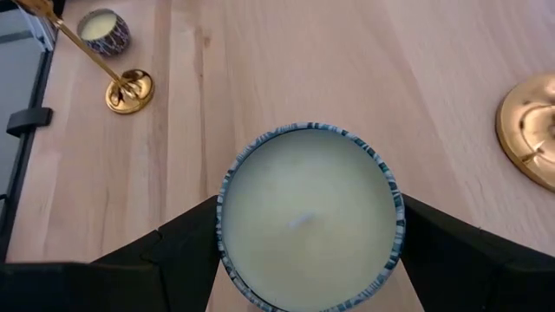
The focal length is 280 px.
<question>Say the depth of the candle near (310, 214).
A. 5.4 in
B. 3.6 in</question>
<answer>B</answer>
